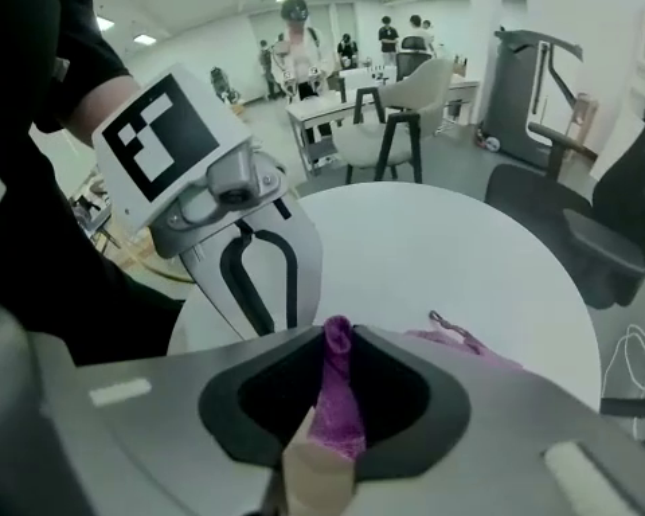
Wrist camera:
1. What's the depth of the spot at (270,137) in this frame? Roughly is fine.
approximately 256 centimeters
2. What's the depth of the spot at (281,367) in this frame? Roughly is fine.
approximately 8 centimeters
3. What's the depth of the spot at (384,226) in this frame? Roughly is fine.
approximately 26 centimeters
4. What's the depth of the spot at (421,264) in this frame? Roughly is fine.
approximately 22 centimeters
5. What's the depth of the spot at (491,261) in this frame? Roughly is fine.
approximately 20 centimeters
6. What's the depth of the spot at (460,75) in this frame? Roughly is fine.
approximately 137 centimeters
